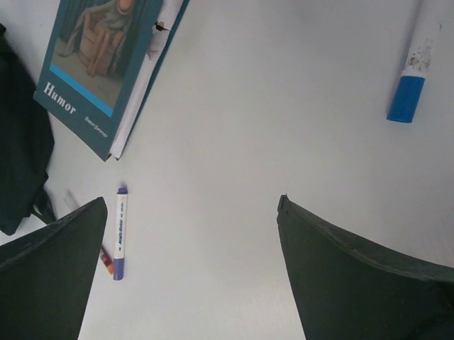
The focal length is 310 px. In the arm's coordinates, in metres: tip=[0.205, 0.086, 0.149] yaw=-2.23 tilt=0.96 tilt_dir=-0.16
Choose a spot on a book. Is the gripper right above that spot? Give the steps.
Book: pixel (113, 35)
Going straight down, the gripper lands at: (287, 177)
Gap right in the image ≈ -0.193 m
Gap up in the image ≈ 0.153 m
Image right, in the arm's axes = (cos(yaw), sin(yaw)) = (cos(-2.23), sin(-2.23)) = (-0.612, -0.790)
Image up, in the arm's axes = (-sin(yaw), cos(yaw)) = (0.790, -0.612)
Move = gap right * image right + gap up * image up = -0.193 * (-0.612, -0.790) + 0.153 * (0.790, -0.612) = (0.239, 0.059) m
Target = tip + move = (0.205, 0.086) + (0.239, 0.059) = (0.444, 0.145) m
Length of the move = sqrt(0.239^2 + 0.059^2) = 0.246 m
Lined up (within 0.02 m)? 0.246 >= 0.02, so no
